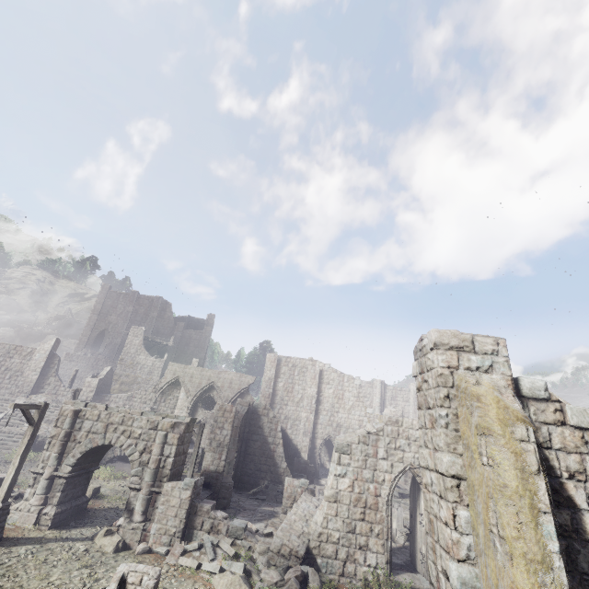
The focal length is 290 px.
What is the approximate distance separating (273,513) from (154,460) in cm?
831

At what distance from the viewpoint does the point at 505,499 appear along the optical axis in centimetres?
391

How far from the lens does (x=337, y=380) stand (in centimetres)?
3375

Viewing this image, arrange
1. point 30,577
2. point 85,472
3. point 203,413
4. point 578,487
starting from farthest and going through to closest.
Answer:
1. point 203,413
2. point 85,472
3. point 30,577
4. point 578,487

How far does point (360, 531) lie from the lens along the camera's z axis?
12.1 meters

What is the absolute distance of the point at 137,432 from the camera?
14.1 metres

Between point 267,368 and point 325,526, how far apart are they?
22.6 metres

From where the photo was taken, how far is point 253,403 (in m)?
23.9

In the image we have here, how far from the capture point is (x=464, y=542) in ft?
14.7

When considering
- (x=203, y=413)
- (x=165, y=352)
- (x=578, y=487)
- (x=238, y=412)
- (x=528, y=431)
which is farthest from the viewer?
(x=165, y=352)

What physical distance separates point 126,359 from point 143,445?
1308 inches

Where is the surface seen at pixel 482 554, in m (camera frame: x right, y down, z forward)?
(2.69, 3.72, 4.21)

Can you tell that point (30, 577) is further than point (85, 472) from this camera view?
No

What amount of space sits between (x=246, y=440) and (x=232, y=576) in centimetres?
1279

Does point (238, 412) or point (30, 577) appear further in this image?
point (238, 412)

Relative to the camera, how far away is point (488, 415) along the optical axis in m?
4.45

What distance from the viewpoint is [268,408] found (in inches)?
931

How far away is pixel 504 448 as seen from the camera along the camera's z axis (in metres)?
4.29

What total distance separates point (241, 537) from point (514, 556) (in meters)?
12.1

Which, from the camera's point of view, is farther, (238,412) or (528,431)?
(238,412)

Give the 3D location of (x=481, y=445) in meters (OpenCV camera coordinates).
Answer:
(2.89, 2.34, 4.55)

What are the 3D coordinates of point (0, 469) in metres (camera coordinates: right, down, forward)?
(-17.94, 10.70, 17.97)

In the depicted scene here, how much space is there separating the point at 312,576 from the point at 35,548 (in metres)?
10.2
